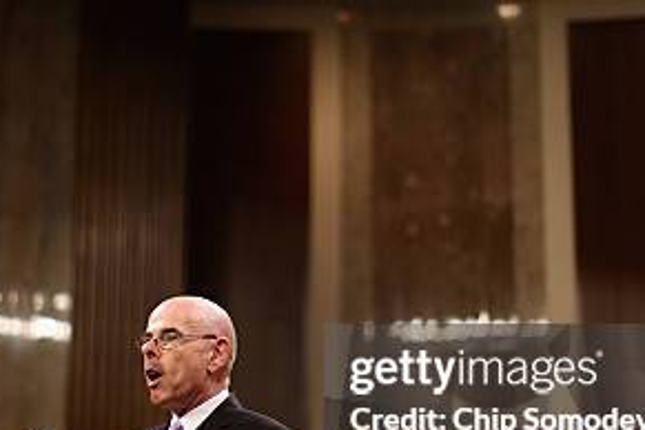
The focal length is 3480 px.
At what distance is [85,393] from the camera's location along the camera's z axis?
14452mm

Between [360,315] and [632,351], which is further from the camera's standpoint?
[360,315]

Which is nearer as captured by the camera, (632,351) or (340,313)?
(632,351)

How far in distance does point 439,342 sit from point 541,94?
13.6 ft

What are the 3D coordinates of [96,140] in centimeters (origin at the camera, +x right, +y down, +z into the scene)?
(-98, -32, 1500)

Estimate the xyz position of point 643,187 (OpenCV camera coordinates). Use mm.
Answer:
(1571, -135, 17083)

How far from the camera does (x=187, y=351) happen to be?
7382 millimetres

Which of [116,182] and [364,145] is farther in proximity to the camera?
[364,145]

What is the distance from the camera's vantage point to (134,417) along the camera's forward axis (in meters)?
14.4

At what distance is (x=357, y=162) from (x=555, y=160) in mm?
1035

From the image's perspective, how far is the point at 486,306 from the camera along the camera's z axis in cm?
1724

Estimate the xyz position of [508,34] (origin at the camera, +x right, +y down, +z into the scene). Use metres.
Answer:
(0.95, -0.92, 17.74)

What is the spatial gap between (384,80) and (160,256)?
130 inches

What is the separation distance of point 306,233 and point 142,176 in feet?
8.41

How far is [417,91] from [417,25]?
388 millimetres

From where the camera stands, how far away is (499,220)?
17378 millimetres

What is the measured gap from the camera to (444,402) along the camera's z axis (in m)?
13.1

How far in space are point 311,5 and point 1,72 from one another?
3.20 meters

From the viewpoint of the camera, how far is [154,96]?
598 inches

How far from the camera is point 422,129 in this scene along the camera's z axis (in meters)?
17.7

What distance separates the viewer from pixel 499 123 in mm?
17579
